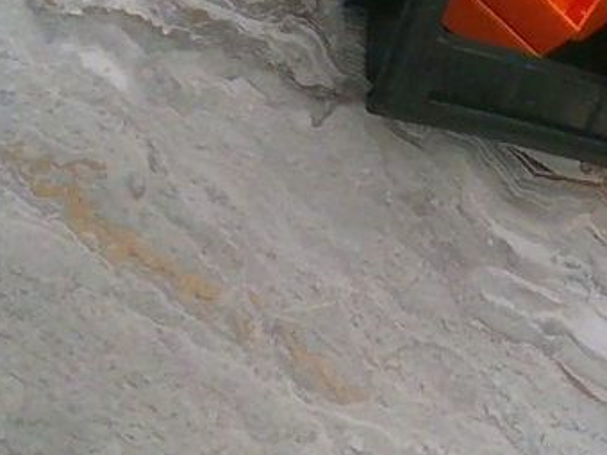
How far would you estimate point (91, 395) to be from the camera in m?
0.184

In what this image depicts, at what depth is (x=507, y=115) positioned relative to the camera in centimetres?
21.8

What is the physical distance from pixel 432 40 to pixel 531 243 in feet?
0.298

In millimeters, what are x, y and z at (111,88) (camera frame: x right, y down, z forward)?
(-57, -41, 211)

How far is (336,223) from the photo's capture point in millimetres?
224

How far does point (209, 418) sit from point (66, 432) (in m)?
0.038

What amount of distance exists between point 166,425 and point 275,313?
45 mm

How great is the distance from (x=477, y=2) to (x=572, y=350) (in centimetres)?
12.5

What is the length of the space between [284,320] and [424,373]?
49 millimetres

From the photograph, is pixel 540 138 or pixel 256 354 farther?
pixel 540 138

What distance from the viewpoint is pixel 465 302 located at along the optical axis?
233 millimetres

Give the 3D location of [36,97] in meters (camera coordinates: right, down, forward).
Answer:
(-0.076, -0.037, 0.202)

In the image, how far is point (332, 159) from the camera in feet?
0.757

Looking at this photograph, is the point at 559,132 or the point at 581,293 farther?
the point at 581,293

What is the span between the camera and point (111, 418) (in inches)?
7.26

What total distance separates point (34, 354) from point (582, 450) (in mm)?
178

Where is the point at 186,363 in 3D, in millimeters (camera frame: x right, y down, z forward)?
(-33, 38, 195)

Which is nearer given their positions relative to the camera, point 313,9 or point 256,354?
point 256,354

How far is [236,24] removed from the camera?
0.232 metres

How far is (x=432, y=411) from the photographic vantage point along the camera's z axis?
21.7 cm

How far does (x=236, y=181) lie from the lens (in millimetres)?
217

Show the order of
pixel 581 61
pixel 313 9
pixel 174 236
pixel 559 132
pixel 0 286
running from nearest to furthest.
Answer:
pixel 0 286 → pixel 174 236 → pixel 559 132 → pixel 313 9 → pixel 581 61

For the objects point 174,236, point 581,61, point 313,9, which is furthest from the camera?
point 581,61
